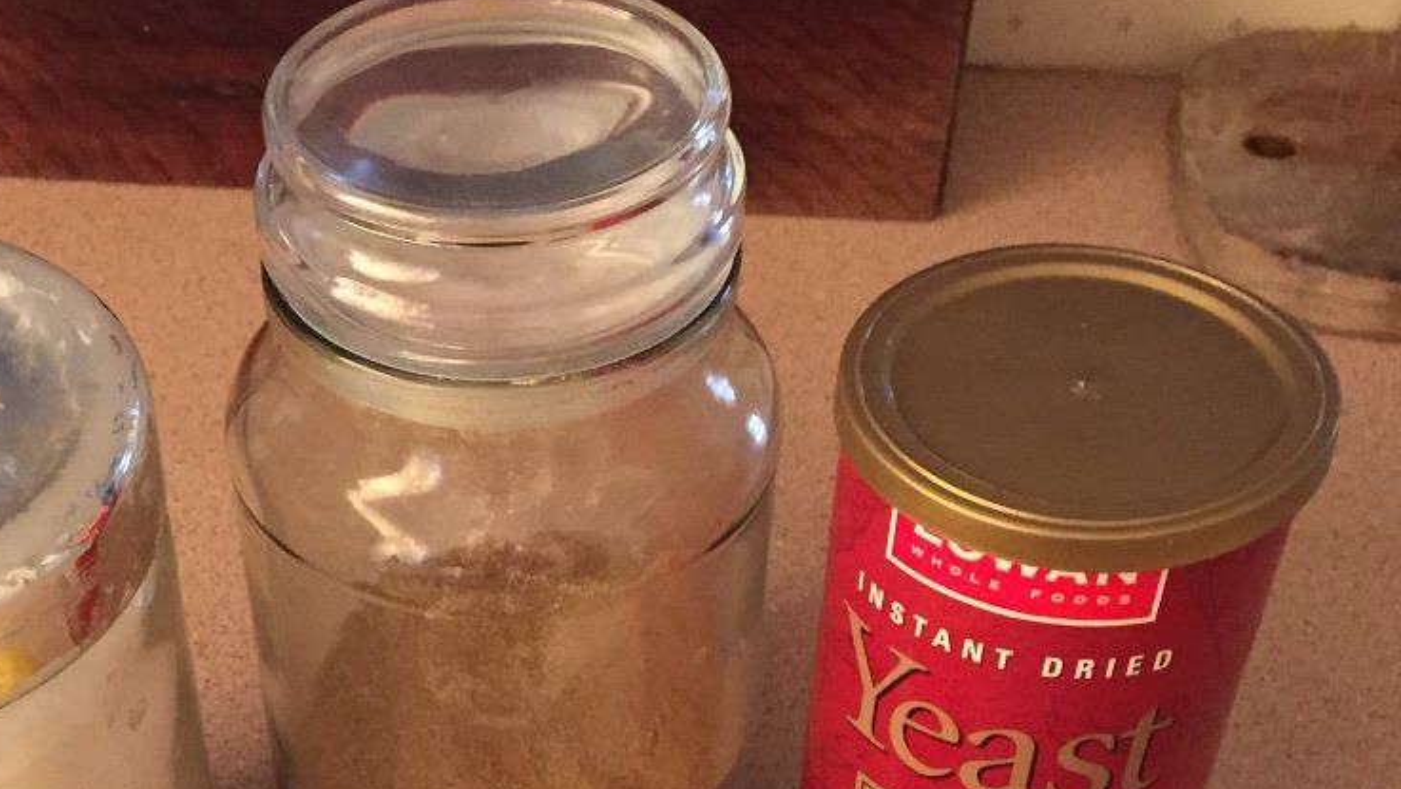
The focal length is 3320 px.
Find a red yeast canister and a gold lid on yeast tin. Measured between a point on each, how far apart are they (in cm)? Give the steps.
Red yeast canister: at (1027, 658), depth ≈ 55.1 cm
Gold lid on yeast tin: at (1084, 407), depth ≈ 55.1 cm
Difference in the image plane ≈ 4.3 cm
Depth difference = 55.1 - 55.1 = 0.0 cm
Distance = sqrt(difference in the image plane^2 + depth difference^2) = sqrt(4.3^2 + 0.0^2) = 4.3 cm
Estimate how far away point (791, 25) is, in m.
0.800
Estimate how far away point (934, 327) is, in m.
0.566
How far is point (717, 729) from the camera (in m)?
0.656
